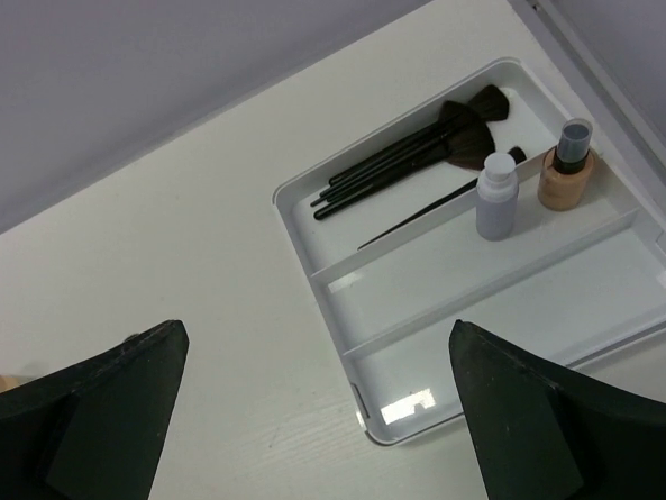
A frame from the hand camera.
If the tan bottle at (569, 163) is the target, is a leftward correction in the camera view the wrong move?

Yes

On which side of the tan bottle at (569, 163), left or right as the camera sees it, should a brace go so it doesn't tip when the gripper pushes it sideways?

Right

